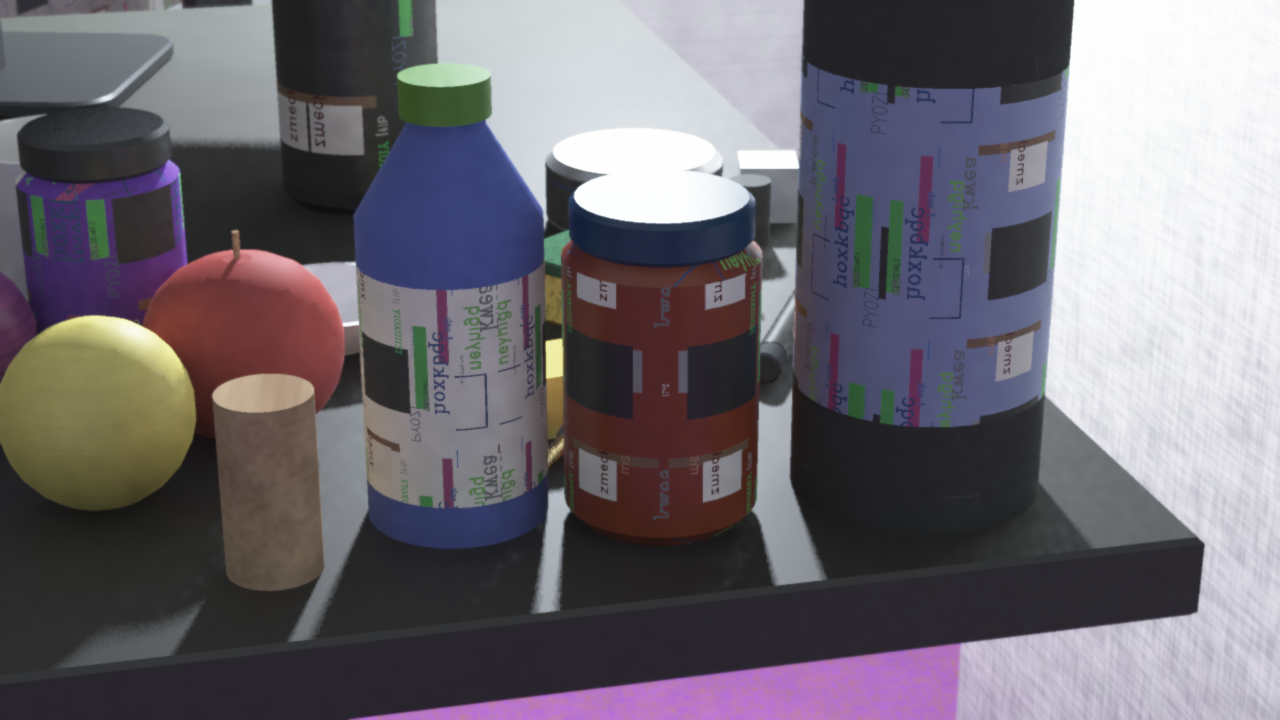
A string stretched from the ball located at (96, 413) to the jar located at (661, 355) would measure 18.8 cm.
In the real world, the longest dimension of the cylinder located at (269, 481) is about 6.9 cm.
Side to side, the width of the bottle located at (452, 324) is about 6.1 cm.
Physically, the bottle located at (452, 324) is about 16.0 cm in length.
